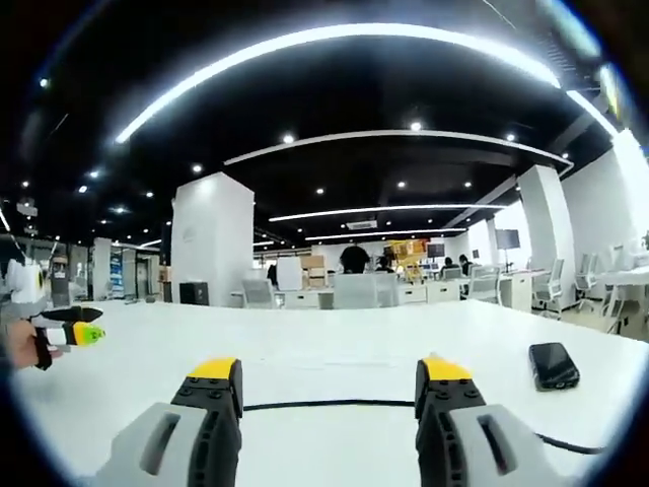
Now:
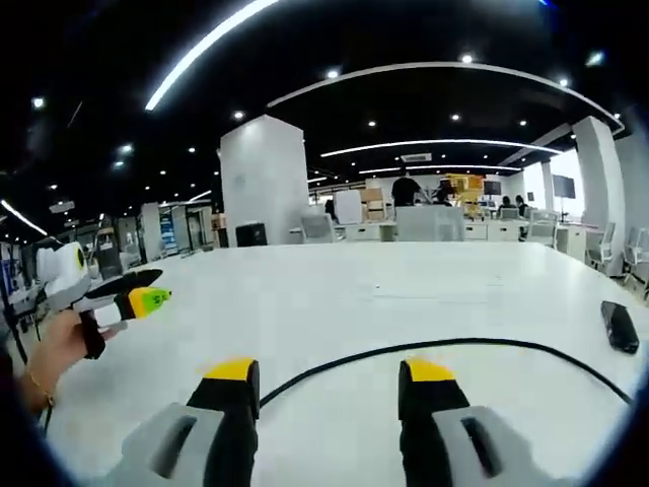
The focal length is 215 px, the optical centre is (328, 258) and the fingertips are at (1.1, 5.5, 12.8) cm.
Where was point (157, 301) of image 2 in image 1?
[94, 337]
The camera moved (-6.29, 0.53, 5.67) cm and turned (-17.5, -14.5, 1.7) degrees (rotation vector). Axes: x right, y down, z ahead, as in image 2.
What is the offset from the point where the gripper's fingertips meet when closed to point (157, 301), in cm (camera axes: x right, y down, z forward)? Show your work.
Match in image 1: (94, 337)
Lens distortion: too large to triangulate
Depth ≈ 16.4 cm
Right of the camera ≈ -17.3 cm
Down from the camera ≈ 4.4 cm
From the fingertips = (right, down, depth) - fingertips = (-17.3, 4.4, 16.4) - (1.1, 5.5, 12.8) = (-18.4, -1.1, 3.6) cm
Between the fingers? no
